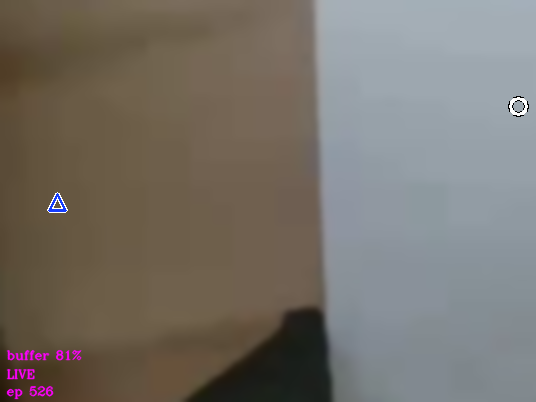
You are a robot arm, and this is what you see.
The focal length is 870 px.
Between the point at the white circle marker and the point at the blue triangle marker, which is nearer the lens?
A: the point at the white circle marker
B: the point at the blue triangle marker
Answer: A
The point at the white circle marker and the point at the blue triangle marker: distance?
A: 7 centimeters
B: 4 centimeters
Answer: A
